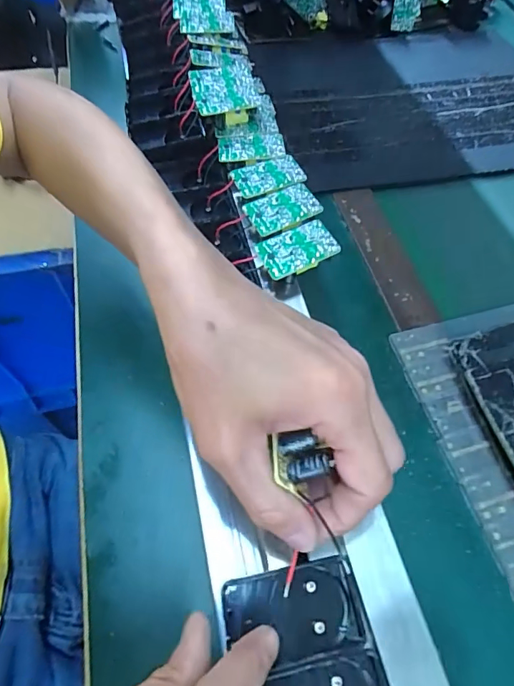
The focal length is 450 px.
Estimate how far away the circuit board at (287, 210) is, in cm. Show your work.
Endpoints: (249, 223), (316, 198)
True size ≈ 6.3 cm
Apparent size = √((316 - 249)² + (223 - 198)²) = 72 px
Depth = focal length × true size / apparent size = 450 × 6.3 / 72 = 39.4 cm
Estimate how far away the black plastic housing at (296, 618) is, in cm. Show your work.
Endpoints: (225, 633), (358, 599)
True size ≈ 7.6 cm
Apparent size = √((358 - 225)² + (633 - 599)²) = 137 px
Depth = focal length × true size / apparent size = 450 × 7.6 / 137 = 25.0 cm
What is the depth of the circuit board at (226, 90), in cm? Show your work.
Endpoints: (191, 90), (263, 90)
True size ≈ 7.3 cm
Apparent size = 263 - 191 = 72 px
Depth = focal length × true size / apparent size = 450 × 7.3 / 72 = 45.6 cm
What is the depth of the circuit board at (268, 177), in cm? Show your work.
Endpoints: (234, 187), (299, 166)
True size ≈ 6.3 cm
Apparent size = √((299 - 234)² + (187 - 166)²) = 68 px
Depth = focal length × true size / apparent size = 450 × 6.3 / 68 = 41.7 cm
